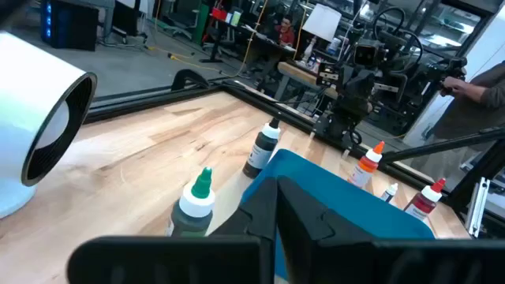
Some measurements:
Input: Sideways distance, fingertips to the green-tipped bottle at pixel (192, 211) (cm)?
Output: I'd say 6.0 cm left.
Input: In a straight line, how far is the small dark bottle at pixel (267, 139) from the fingertips (cm)?
Output: Close to 30.1 cm.
Input: How deep is the green-tipped bottle at pixel (192, 211) relative to the fingertips, in the gripper's pointing direction (cm)?
Output: About 7.7 cm.
Input: Based on the wrist camera, what up or down move of the end effector aligns it with the green-tipped bottle at pixel (192, 211) (cm)?
Output: Looks like 6.5 cm down.
